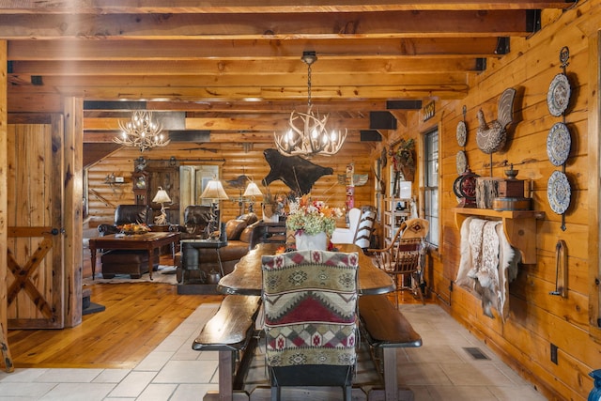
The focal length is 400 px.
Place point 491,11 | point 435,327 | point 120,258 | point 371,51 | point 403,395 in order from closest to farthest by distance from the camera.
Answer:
point 403,395, point 491,11, point 371,51, point 435,327, point 120,258

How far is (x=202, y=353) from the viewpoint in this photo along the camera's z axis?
126 inches

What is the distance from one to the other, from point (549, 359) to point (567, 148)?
1.30 metres

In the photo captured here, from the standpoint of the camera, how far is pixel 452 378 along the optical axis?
2754 millimetres

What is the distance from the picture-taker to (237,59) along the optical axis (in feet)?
11.2

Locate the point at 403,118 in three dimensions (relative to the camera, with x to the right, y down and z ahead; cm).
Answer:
(159, -126, 618)

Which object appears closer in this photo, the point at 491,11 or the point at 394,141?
the point at 491,11

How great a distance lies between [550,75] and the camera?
2469 mm

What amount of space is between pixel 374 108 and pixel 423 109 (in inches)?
42.8

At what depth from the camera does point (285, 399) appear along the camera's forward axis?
90.6 inches

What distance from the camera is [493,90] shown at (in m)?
3.31

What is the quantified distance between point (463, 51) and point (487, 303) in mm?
1970

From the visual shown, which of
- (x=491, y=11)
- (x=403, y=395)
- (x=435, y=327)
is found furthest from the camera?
(x=435, y=327)

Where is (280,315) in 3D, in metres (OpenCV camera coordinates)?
(-0.09, 0.53, 1.87)

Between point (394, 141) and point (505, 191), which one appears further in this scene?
point (394, 141)

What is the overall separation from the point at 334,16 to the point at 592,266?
84.1 inches

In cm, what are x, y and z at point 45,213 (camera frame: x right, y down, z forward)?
(-241, 12, 380)

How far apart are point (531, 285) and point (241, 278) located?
195cm

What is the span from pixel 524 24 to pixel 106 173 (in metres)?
10.3

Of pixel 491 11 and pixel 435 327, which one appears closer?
pixel 491 11

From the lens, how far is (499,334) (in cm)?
317

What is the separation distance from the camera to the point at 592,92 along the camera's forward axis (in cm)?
201

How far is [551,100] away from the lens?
2387 millimetres
